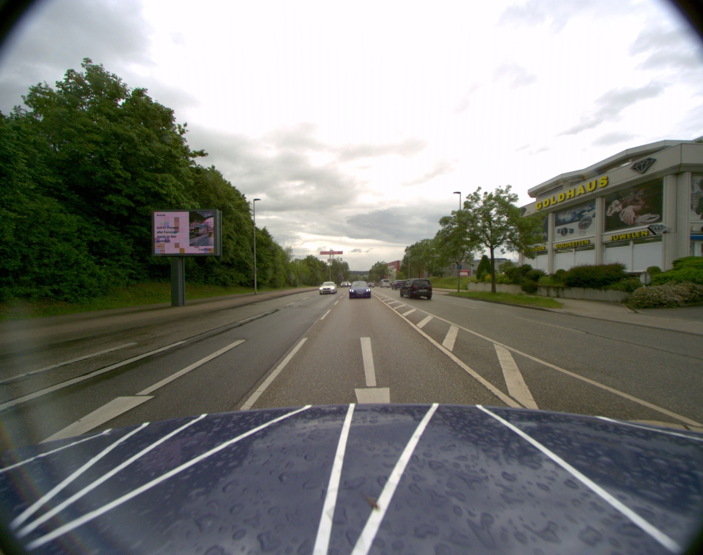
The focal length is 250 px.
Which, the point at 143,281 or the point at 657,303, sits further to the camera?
the point at 143,281

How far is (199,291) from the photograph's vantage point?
79.2 ft

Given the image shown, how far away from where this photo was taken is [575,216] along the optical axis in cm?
2528

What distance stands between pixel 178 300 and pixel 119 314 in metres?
2.81

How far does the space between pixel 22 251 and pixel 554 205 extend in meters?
40.7

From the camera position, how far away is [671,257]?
58.1 feet

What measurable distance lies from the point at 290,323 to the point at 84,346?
5.80 metres

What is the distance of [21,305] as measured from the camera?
11.4 metres

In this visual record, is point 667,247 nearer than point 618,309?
No

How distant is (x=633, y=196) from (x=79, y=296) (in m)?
39.1

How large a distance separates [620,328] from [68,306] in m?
24.2

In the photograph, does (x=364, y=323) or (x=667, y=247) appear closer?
(x=364, y=323)

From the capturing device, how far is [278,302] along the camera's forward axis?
18950 millimetres

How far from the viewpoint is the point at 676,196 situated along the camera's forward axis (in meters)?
17.6

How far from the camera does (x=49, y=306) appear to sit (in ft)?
40.0

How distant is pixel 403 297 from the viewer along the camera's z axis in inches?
826

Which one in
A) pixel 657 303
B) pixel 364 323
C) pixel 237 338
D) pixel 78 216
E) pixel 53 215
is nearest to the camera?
pixel 237 338

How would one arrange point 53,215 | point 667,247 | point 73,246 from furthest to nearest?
1. point 667,247
2. point 73,246
3. point 53,215

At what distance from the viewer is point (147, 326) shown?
9.21m

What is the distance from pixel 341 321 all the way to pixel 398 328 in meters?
2.51

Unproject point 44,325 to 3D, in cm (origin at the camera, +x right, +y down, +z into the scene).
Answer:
(-1133, 168, 908)

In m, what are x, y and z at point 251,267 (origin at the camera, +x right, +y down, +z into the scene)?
(-13.36, -1.63, 32.49)

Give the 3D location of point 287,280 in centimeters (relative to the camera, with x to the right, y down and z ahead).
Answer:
(-1359, 15, 5146)
